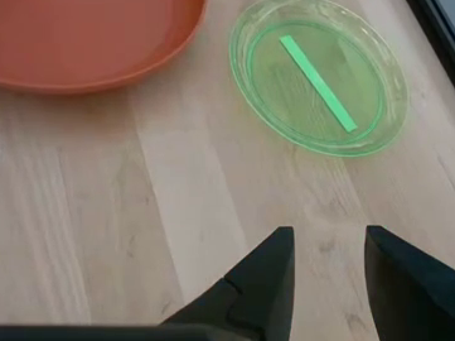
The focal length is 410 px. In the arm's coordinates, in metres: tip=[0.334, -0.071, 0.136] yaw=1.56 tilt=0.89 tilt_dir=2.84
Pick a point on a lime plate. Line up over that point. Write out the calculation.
Lime plate: pixel (318, 75)
Spot straight below the gripper: (219, 316)
Error right in the picture ≈ 0.066 m
Error up in the picture ≈ 0.194 m
Picture right, in the arm's axes = (cos(yaw), sin(yaw)) = (cos(1.56), sin(1.56)) = (0.011, 1.000)
Picture up, in the arm's axes = (-sin(yaw), cos(yaw)) = (-1.000, 0.011)
Move = error right × picture right + error up × picture up = 0.066 × (0.011, 1.000) + 0.194 × (-1.000, 0.011) = (-0.193, 0.068) m
Target = tip + move = (0.334, -0.071) + (-0.193, 0.068) = (0.141, -0.003) m
Distance to move = √((-0.193)² + 0.068²) = 0.205 m
Lined up already (within 0.02 m)? 0.205 ≥ 0.02, so no
